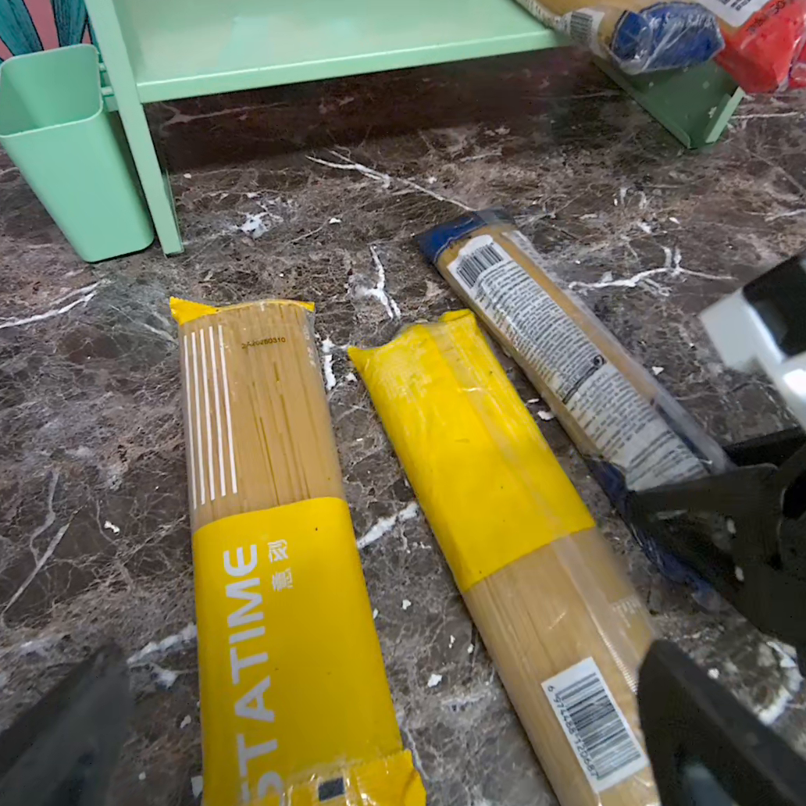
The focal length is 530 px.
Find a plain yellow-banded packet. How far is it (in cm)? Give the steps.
Location: (543, 575)
Edge pixels: (472, 615), (612, 549)
Apparent size = √((612 − 472)² + (615 − 549)²) = 155 px
Actual size ≈ 7.4 cm
Distance from the camera = focal length × actual size ÷ apparent size = 530 × 7.4 ÷ 155 = 25.3 cm
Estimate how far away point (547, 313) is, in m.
0.334
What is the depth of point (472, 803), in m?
0.224
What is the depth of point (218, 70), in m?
0.303
